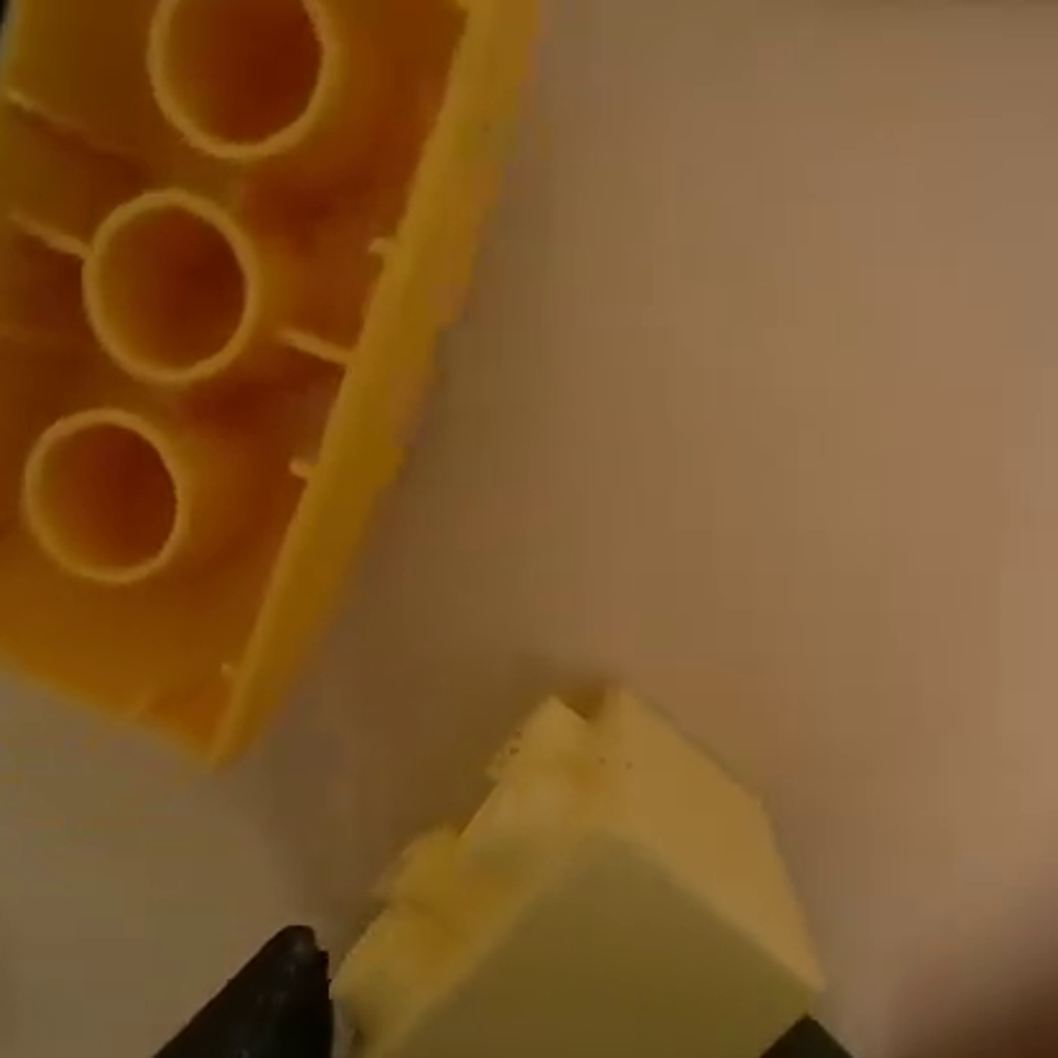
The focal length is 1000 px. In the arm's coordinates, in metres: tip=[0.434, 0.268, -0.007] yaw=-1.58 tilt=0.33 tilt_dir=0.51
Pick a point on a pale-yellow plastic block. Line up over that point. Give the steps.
Pale-yellow plastic block: at (587, 957)
Where the gripper would land: (498, 982)
Gap right in the picture ~ 0.011 m
Gap up in the picture ~ 0.016 m
Picture right, in the arm's axes = (cos(yaw), sin(yaw)) = (cos(-1.58), sin(-1.58)) = (-0.009, -1.000)
Picture up, in the arm's axes = (-sin(yaw), cos(yaw)) = (1.000, -0.009)
Move = gap right * picture right + gap up * picture up = 0.011 * (-0.009, -1.000) + 0.016 * (1.000, -0.009) = (0.016, -0.011) m
Target = tip + move = (0.434, 0.268) + (0.016, -0.011) = (0.450, 0.257) m
Distance to move = sqrt(0.016**2 + (-0.011)**2) = 0.019 m
Already lined up (within 0.02 m)? 0.019 < 0.02, so yes
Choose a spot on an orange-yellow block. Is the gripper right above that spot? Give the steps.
Orange-yellow block: at (42, 523)
Where the gripper would land: (498, 982)
Gap right in the picture ~ -0.032 m
Gap up in the picture ~ 0.044 m
Picture right, in the arm's axes = (cos(yaw), sin(yaw)) = (cos(-1.58), sin(-1.58)) = (-0.009, -1.000)
Picture up, in the arm's axes = (-sin(yaw), cos(yaw)) = (1.000, -0.009)
Move = gap right * picture right + gap up * picture up = -0.032 * (-0.009, -1.000) + 0.044 * (1.000, -0.009) = (0.044, 0.032) m
Target = tip + move = (0.434, 0.268) + (0.044, 0.032) = (0.478, 0.300) m
Distance to move = sqrt(0.044**2 + 0.032**2) = 0.054 m
Lined up (within 0.02 m)? 0.054 >= 0.02, so no
